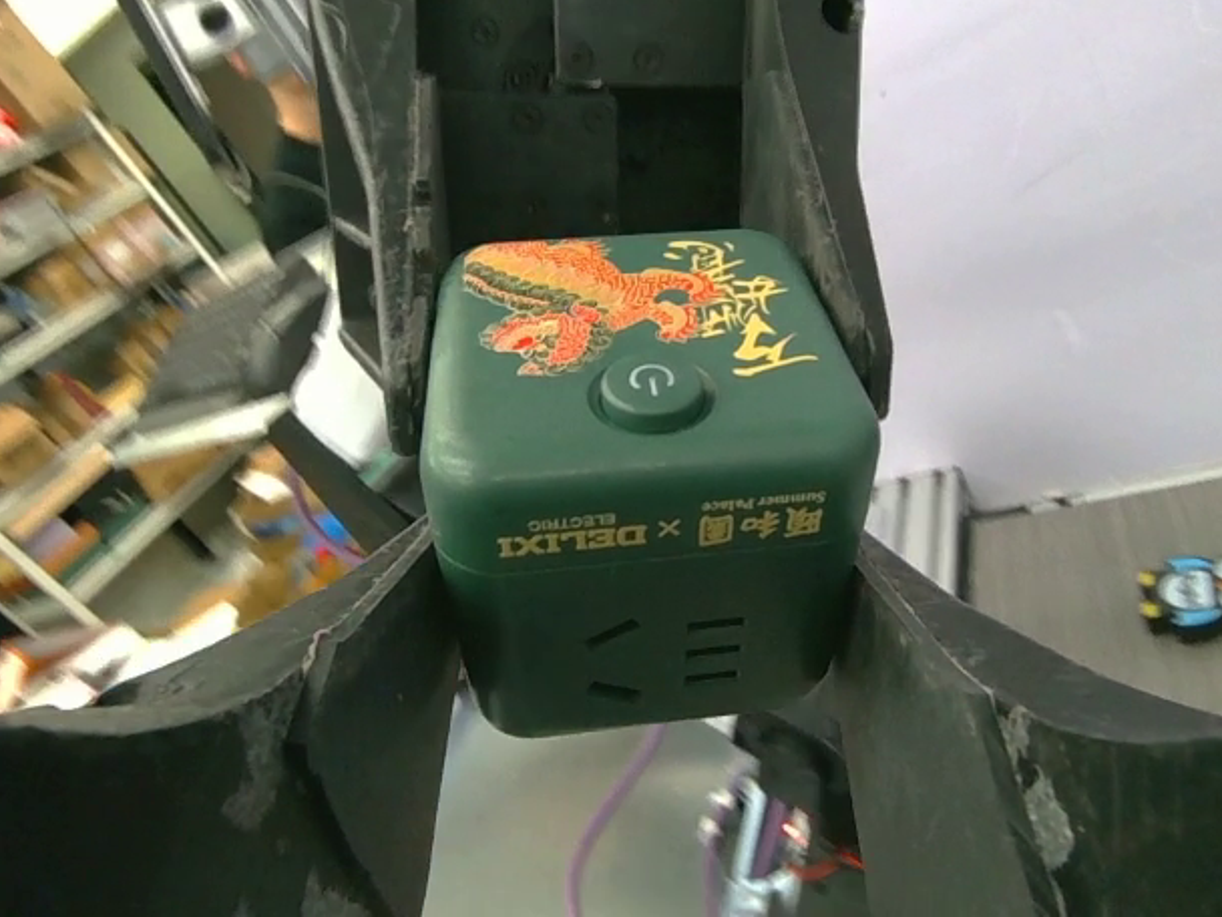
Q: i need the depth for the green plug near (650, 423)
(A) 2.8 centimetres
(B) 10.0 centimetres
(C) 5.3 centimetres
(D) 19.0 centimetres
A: B
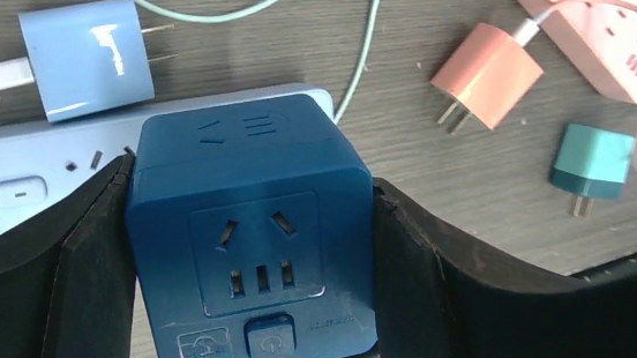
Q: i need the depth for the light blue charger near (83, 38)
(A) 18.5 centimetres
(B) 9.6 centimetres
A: A
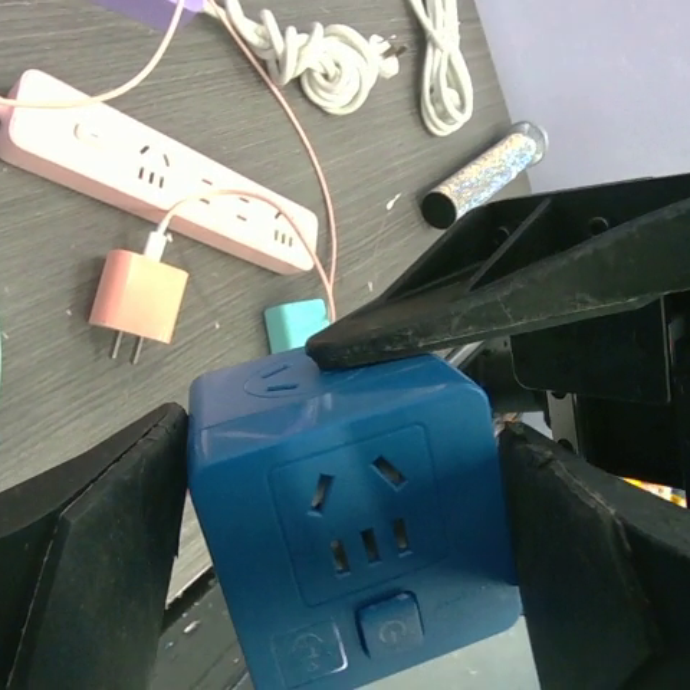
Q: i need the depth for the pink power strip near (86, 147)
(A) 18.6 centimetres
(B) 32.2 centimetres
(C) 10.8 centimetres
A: B
